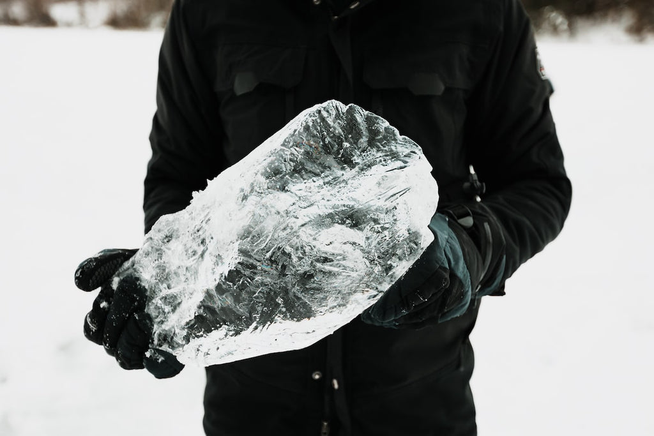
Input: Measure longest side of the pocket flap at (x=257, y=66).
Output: 0.5 feet
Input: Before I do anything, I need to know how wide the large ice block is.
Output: 0.9 feet
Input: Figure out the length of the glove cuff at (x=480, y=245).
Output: 0.5 feet
